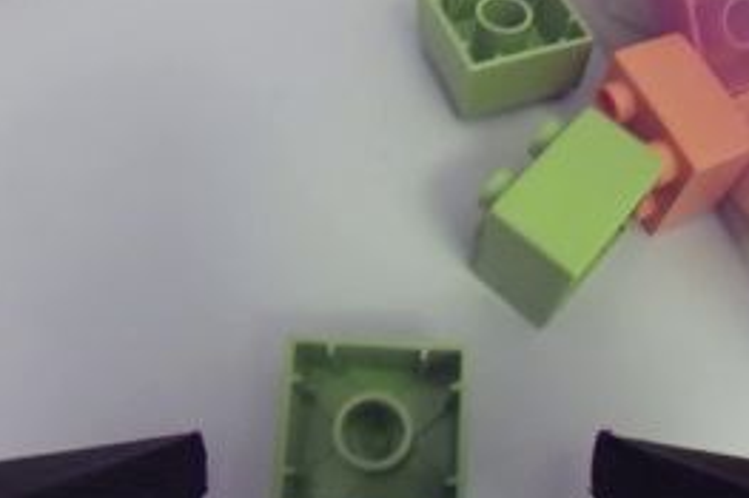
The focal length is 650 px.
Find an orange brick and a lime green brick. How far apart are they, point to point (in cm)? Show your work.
Orange brick: pixel (664, 98), depth ≈ 12.0 cm
Lime green brick: pixel (562, 206), depth ≈ 11.1 cm
Gap across the image ≈ 3.4 cm
Depth gap = 12.0 - 11.1 = 0.9 cm
Straight-line distance = √(gap across the image² + depth gap²) = √(3.4² + 0.9²) = 3.5 cm
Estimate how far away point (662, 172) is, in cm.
11.4
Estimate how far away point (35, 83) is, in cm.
16.3
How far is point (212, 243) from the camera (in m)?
0.143
